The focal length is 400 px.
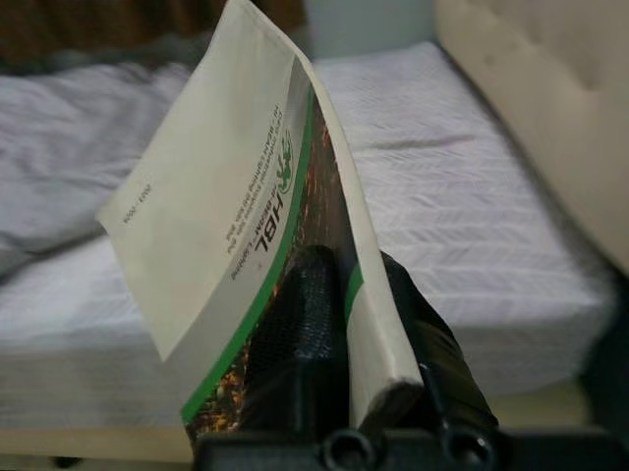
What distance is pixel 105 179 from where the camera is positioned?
601mm

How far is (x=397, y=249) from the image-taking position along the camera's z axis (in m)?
0.479

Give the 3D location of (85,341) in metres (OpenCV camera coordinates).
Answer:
(-0.275, 0.132, 0.476)

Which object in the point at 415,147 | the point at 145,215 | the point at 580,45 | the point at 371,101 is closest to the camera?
the point at 145,215

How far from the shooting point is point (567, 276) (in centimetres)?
42.3

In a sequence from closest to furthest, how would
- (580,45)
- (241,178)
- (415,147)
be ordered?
(241,178) → (580,45) → (415,147)

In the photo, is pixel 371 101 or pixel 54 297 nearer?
pixel 54 297

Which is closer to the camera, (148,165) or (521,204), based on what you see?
(148,165)

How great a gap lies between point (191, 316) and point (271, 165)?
0.269 ft

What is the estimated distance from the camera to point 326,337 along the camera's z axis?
6.3cm

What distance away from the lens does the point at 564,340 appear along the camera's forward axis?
0.428 metres

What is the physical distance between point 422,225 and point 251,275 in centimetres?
39.6

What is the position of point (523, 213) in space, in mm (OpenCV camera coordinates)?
(262, -24, 498)

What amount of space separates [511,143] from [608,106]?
0.269 meters

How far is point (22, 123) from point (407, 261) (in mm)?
1013

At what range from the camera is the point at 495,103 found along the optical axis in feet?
2.117

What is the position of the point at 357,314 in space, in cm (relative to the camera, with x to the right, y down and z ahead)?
(0.7, 1.3, 6.4)

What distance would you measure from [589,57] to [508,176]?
0.193 meters

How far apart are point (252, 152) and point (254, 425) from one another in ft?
0.372

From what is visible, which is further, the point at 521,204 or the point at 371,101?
the point at 371,101

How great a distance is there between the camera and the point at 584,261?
433 millimetres

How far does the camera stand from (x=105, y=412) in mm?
547

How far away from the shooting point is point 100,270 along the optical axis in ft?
1.747
